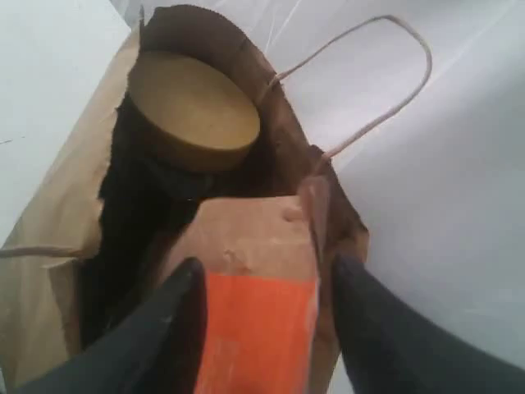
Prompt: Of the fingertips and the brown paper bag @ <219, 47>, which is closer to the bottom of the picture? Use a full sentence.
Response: The fingertips are closer to the bottom edge than the brown paper bag @ <219, 47>.

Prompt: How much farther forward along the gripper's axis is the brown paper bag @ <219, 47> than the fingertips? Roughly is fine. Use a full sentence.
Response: The along-axis distance from the fingertips to the brown paper bag @ <219, 47> works out to 20 cm.

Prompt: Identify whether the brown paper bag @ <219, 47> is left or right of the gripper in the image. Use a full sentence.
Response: The brown paper bag @ <219, 47> lies to the gripper's left.

